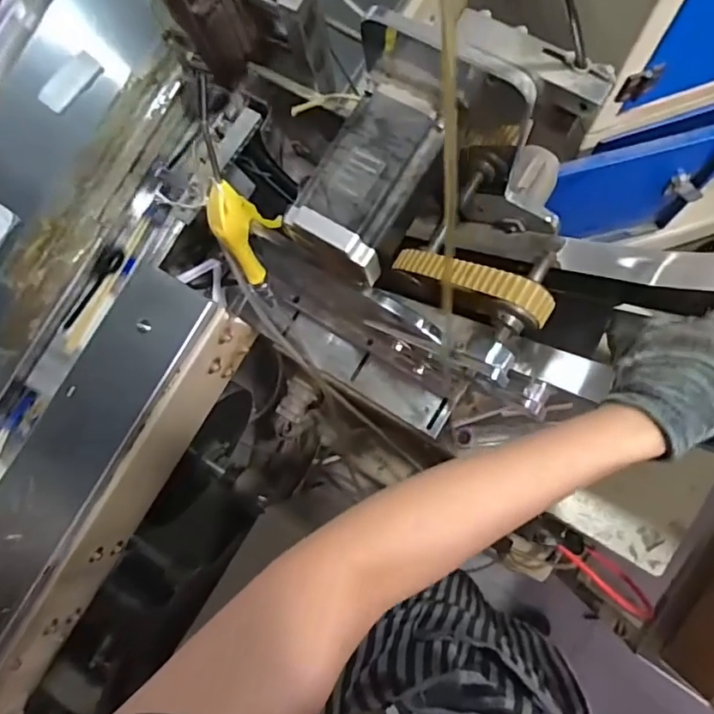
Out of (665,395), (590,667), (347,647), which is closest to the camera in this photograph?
(347,647)

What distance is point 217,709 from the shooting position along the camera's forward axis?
0.778 feet

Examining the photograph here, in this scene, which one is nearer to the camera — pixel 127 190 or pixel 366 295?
pixel 366 295

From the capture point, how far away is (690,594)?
2.695 feet

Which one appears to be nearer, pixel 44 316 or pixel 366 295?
pixel 366 295

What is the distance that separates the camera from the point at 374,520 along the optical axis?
34.0cm

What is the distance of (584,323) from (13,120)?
33.15 inches

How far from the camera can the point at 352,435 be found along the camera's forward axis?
1.208 meters

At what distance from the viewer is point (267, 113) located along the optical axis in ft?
2.226

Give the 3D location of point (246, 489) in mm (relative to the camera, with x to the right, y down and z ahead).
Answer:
(-232, 281, 1157)

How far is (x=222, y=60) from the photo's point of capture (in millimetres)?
595

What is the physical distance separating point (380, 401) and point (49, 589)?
1.582ft

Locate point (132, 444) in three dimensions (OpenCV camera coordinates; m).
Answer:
(-0.278, 0.109, 0.684)

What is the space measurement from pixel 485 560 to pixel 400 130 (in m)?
1.189

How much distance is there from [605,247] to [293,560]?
15.69 inches

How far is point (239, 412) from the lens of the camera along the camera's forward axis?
122.3 cm

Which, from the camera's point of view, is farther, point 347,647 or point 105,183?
point 105,183

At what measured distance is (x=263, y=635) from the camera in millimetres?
283

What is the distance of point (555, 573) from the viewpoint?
1.332 meters

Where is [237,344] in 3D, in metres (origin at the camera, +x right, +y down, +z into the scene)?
(-0.168, -0.016, 0.785)

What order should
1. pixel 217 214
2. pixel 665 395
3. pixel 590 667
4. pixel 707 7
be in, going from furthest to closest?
pixel 590 667 > pixel 707 7 > pixel 217 214 > pixel 665 395

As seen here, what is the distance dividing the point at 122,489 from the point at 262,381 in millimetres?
722

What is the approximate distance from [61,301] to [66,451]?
19.0cm
